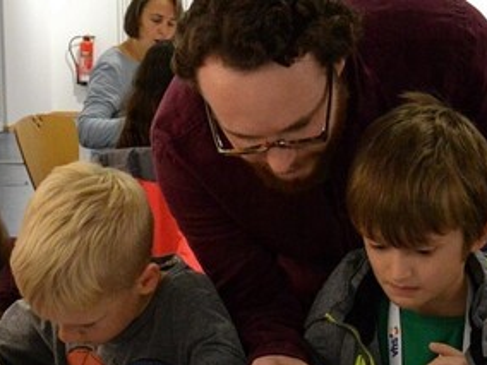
What distance is the eyeglasses seen at (x=273, y=143) from the camera at?
Answer:
2.20 meters
Distance of the eyeglasses seen at (x=273, y=143) relative to the point at (x=338, y=148)?
Answer:
0.14 meters
Depth reading at the point at (x=338, y=148)?
Answer:
2.33 meters
What's the distance to the point at (x=132, y=245) from the camera position?
Answer:
2.30 meters
